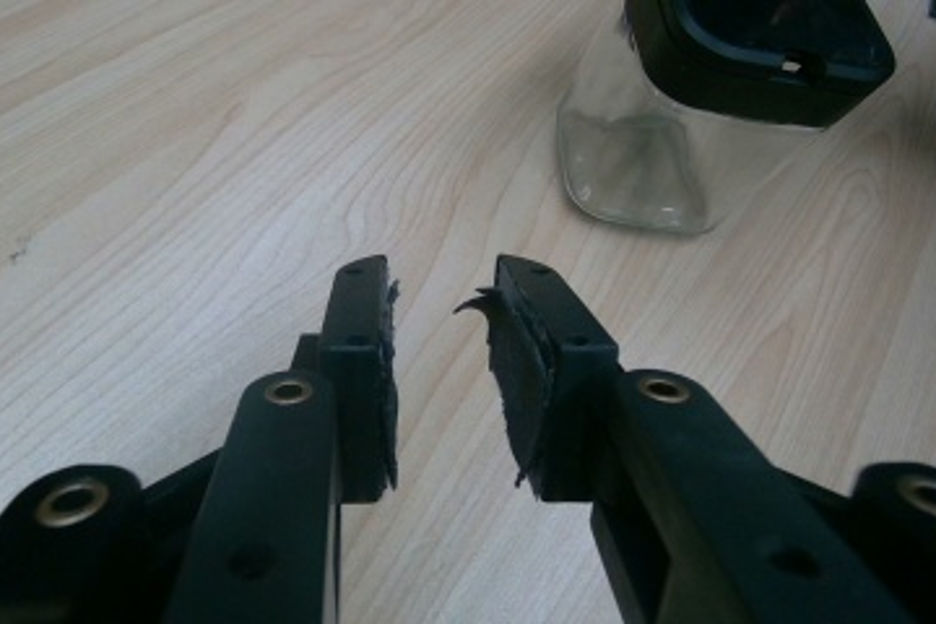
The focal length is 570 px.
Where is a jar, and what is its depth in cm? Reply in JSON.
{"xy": [716, 79], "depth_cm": 16.9}
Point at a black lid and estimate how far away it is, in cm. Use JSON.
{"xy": [778, 61], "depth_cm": 16.5}
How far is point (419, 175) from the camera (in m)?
0.238
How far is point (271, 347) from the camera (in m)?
0.193
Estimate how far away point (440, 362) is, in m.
0.200
